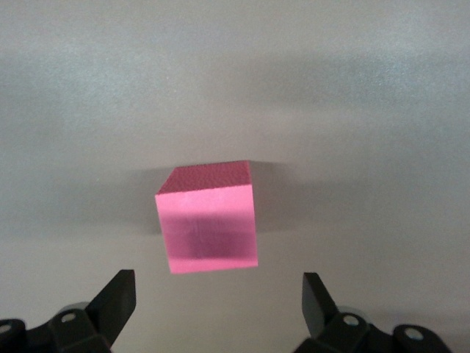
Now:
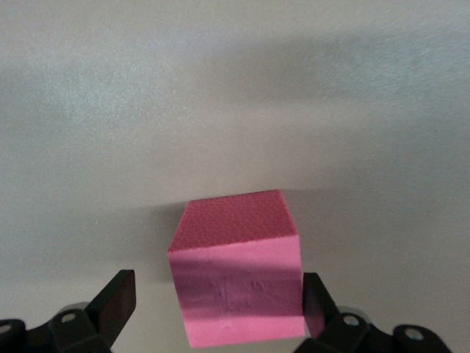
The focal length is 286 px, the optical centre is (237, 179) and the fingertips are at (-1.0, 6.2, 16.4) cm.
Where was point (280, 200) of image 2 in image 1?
[245, 166]
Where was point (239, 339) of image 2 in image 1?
[208, 267]
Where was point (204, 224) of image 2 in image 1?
[184, 180]
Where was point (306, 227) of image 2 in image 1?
[267, 194]
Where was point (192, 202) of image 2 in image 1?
[177, 168]
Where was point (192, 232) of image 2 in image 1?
[175, 184]
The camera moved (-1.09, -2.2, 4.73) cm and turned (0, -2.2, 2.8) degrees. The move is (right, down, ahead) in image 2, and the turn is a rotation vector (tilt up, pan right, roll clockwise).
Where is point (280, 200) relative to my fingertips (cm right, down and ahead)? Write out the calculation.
Same point in image 1: (245, 166)
Lens distortion: small
With the camera's turn undone = (245, 166) rotated by (0, 2.2, -2.8) degrees = (255, 165)
Parallax in y = 165 - 200 = -35 px
Pixels from centre = 165 - 179 = -14 px
Depth = (focal length * move down - pixels from centre * move ahead) / parallax = (286 * (-2.2) - (-14) * 4.73) / (-35) = (-629.2 - (-66.22)) / (-35) = -562.98 / (-35) = 16.1 cm
Right of the camera = (x - centre x) * depth / focal length = (280 - 237) * 16.1 / 286 = 2.4 cm
Down from the camera = (y - centre y) * depth / focal length = (200 - 179) * 16.1 / 286 = 1.2 cm
Offset = (right, down, depth) - fingertips = (2.4, 1.2, 16.1) - (-1.0, 6.2, 16.4) = (3.4, -5.0, -0.3) cm
If I closed now, would that point be between the fingertips? no
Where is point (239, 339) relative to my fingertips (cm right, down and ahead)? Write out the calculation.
Same point in image 1: (208, 267)
Lens distortion: small
With the camera's turn undone = (208, 267) rotated by (0, 2.2, -2.8) degrees = (223, 268)
Parallax in y = 268 - 339 = -71 px
Pixels from centre = 268 - 179 = 89 px
Depth = (focal length * move down - pixels from centre * move ahead) / parallax = (286 * (-2.2) - 89 * 4.73) / (-71) = (-629.2 - 420.97) / (-71) = -1050.17 / (-71) = 14.8 cm
Right of the camera = (x - centre x) * depth / focal length = (239 - 237) * 14.8 / 286 = 0.1 cm
Down from the camera = (y - centre y) * depth / focal length = (339 - 179) * 14.8 / 286 = 8.3 cm
Offset = (right, down, depth) - fingertips = (0.1, 8.3, 14.8) - (-1.0, 6.2, 16.4) = (1.1, 2.1, -1.6) cm
If I closed now, would that point be between the fingertips? no
